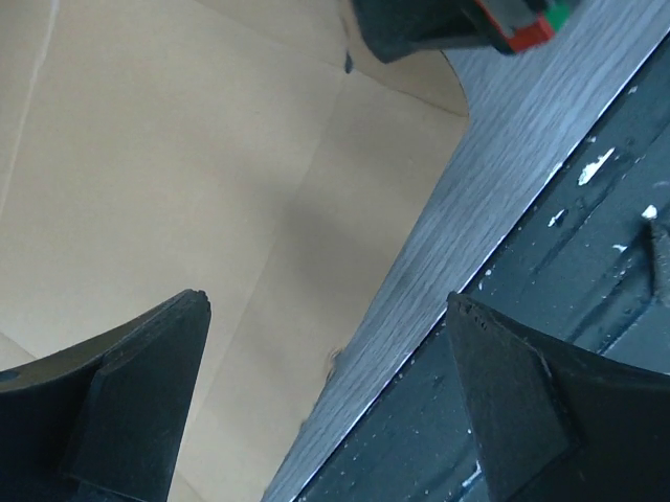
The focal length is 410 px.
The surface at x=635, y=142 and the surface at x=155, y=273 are ten inches apart.
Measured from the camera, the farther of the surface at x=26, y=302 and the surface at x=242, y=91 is the surface at x=26, y=302.
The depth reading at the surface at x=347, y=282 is eight inches.
